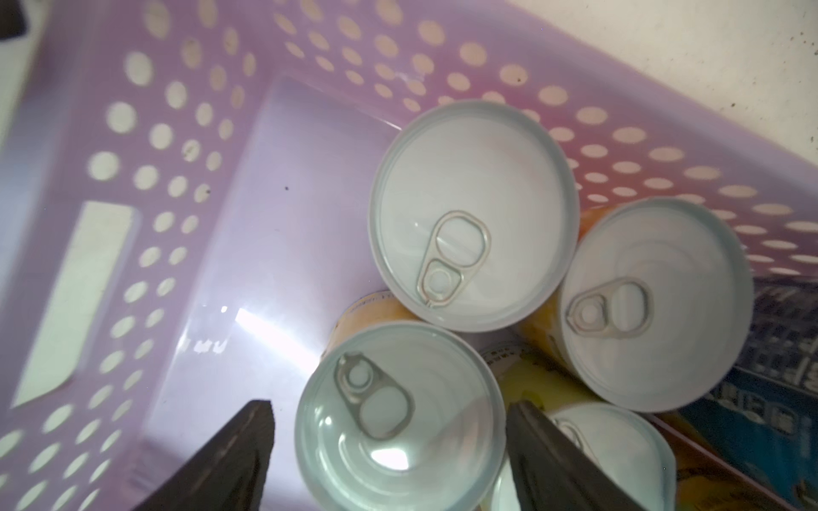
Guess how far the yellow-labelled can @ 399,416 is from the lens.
About 10.1 centimetres.
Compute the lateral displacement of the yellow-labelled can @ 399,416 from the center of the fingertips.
Right by 0.1 centimetres.
